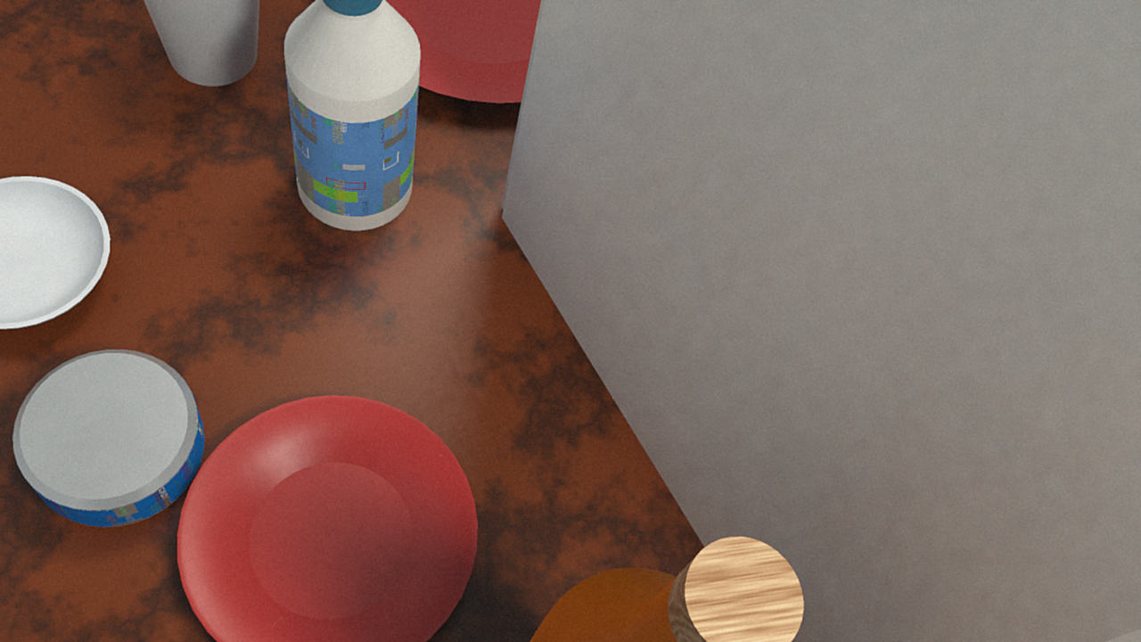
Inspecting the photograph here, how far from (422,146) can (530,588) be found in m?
0.28

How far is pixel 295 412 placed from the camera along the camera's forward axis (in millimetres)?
564

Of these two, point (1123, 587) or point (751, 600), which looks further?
point (1123, 587)

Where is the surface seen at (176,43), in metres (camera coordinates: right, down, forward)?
(-0.233, -0.164, 0.636)

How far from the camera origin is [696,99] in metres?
0.42

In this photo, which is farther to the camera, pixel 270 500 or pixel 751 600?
pixel 270 500

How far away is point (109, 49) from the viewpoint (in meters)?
0.67

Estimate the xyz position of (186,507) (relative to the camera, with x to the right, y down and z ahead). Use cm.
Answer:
(-18.9, 9.2, 53.1)

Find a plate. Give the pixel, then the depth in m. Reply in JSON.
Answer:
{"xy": [327, 527], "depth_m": 0.552}

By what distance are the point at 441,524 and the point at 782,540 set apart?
0.17 m

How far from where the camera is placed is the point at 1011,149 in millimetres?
295

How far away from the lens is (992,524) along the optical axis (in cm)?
36.4

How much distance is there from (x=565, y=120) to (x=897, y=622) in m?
0.28

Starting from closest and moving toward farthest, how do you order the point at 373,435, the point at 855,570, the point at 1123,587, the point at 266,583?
the point at 1123,587 → the point at 855,570 → the point at 266,583 → the point at 373,435

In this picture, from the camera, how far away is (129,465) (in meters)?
0.52

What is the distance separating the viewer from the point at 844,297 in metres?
0.39

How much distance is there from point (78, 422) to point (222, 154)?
0.648ft

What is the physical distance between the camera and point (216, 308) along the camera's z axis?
0.60m
